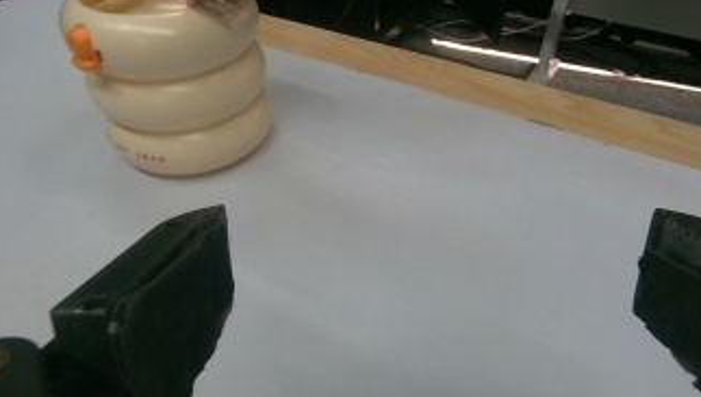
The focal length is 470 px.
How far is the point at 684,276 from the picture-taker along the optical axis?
0.075 metres

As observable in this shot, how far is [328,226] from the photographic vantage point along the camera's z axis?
26.6cm

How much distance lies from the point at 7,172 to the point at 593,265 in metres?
0.351

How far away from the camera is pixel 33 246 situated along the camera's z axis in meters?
0.261

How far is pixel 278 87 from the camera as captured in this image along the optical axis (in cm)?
38.2

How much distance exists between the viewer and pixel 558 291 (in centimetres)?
22.7

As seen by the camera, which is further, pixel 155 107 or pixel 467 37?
pixel 467 37

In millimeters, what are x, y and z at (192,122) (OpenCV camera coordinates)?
(-88, -42, 272)

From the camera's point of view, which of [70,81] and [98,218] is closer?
[98,218]

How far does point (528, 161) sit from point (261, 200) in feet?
0.569

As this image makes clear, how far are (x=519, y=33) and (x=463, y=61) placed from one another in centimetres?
28.2

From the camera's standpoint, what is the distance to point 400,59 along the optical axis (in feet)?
1.514

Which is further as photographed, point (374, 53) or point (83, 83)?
point (374, 53)

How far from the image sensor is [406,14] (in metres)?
1.829

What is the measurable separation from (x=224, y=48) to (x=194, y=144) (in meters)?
0.059

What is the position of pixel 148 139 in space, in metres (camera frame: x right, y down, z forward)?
(-0.115, -0.033, 0.279)

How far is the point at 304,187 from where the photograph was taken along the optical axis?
11.46 inches

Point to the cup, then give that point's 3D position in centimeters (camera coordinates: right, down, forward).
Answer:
(166,70), at (-9.4, -6.6, 24.9)
